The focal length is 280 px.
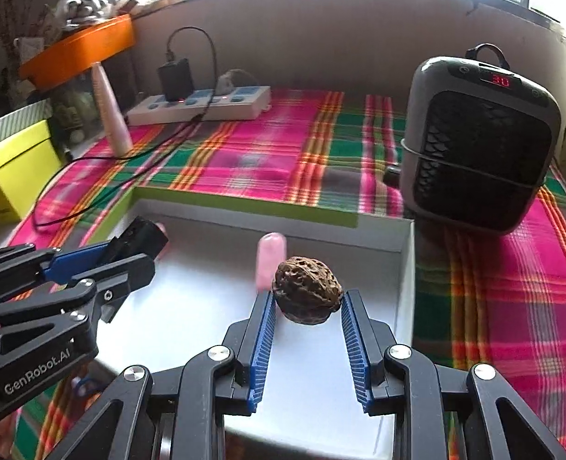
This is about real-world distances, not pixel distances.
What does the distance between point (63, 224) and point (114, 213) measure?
0.449ft

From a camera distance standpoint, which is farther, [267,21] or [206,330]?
[267,21]

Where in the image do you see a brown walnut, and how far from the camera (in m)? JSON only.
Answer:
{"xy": [306, 289], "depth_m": 0.111}

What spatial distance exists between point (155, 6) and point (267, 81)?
0.314 metres

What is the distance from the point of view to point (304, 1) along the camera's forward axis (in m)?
0.370

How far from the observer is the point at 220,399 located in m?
0.066

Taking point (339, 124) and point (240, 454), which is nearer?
point (240, 454)

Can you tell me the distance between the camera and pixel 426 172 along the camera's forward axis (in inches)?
7.24

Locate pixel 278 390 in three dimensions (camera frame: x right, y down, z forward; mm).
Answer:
(-4, 92, 146)

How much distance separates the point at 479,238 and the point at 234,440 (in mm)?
235

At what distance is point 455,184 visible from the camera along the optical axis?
175 millimetres

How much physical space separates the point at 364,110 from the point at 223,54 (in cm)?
30.5

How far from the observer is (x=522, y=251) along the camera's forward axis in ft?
0.597

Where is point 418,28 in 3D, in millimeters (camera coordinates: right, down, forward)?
(219, -339, 348)

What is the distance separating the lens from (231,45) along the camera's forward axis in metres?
0.456

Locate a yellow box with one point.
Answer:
(8, 181)

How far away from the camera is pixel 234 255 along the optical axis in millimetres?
215

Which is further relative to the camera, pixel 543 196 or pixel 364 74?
pixel 364 74

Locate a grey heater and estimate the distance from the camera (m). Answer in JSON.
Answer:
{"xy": [478, 144], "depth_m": 0.149}

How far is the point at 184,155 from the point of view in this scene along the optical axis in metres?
0.326
